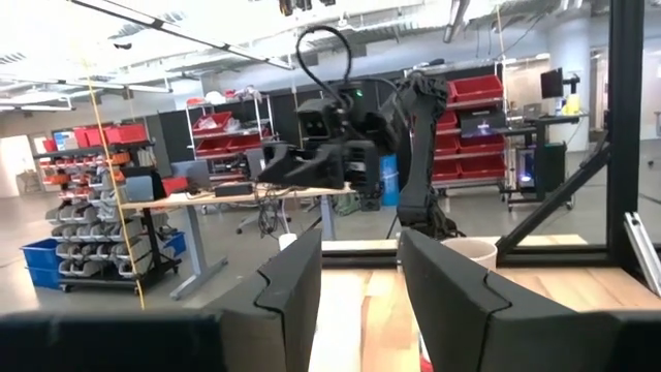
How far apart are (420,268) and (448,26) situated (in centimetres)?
519.0

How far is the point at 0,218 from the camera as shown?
169.64 inches

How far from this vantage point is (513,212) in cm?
360.3

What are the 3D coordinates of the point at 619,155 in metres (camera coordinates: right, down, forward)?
(0.512, -0.060, 0.593)

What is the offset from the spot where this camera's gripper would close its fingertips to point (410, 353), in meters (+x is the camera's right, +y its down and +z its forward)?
(0.099, 0.214, 0.361)

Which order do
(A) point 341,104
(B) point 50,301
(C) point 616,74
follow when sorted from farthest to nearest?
(B) point 50,301, (C) point 616,74, (A) point 341,104

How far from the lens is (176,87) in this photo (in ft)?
16.975

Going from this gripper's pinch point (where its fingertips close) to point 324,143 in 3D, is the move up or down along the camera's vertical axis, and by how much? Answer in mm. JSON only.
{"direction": "up", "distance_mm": 85}

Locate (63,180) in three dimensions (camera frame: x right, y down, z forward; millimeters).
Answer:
(-2313, -75, 2837)

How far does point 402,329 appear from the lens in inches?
20.83

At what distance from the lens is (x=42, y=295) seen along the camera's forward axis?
9.515 feet

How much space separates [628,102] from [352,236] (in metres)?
3.049

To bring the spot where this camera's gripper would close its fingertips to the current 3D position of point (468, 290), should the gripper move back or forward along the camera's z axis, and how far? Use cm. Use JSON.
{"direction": "back", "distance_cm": 4.5}

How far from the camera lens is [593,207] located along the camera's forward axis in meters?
3.432

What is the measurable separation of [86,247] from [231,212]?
2264mm

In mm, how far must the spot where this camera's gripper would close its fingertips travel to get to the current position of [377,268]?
676

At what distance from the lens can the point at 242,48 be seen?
15.562 ft

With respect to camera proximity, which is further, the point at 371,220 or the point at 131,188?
the point at 371,220

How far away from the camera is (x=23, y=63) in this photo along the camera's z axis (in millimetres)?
3934

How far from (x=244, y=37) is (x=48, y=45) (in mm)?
2230

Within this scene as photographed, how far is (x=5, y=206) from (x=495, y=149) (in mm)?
6440

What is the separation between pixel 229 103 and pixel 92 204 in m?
2.745

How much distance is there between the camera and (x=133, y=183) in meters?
2.480

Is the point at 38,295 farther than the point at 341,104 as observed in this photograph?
Yes

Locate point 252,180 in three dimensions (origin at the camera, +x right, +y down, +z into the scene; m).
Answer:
(-0.651, -0.070, 2.698)

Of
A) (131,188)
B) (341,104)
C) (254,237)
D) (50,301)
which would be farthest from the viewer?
(254,237)
